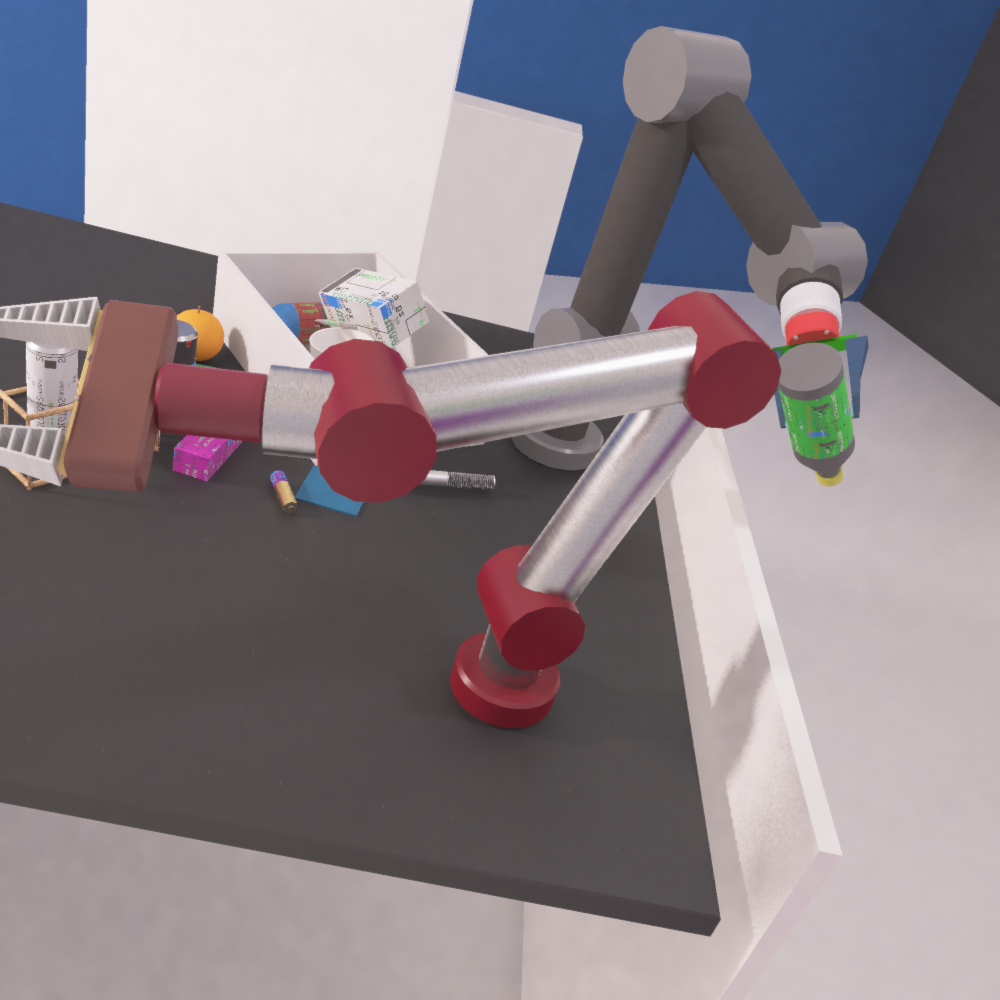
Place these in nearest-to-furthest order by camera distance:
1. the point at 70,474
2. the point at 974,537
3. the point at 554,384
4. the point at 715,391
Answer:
the point at 70,474, the point at 554,384, the point at 715,391, the point at 974,537

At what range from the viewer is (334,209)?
2542mm

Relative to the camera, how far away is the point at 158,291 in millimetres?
1569

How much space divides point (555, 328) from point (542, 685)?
537 millimetres

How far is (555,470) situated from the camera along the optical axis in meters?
1.416

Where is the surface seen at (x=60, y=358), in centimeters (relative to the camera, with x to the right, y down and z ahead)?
(-48.6, -15.6, 111.1)

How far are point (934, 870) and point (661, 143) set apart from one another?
1728 mm

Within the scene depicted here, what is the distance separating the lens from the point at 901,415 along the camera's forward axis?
4172 millimetres

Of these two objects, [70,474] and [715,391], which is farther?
[715,391]

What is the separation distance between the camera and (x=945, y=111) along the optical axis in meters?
4.742

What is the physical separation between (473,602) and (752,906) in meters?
0.428

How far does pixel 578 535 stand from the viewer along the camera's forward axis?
899mm

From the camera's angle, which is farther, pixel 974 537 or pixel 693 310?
pixel 974 537

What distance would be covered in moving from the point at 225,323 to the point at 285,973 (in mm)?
1043

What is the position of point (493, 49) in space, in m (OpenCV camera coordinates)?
(-0.025, -1.714, 3.827)

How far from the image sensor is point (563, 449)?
1.400 metres

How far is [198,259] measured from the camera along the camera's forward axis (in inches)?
66.87
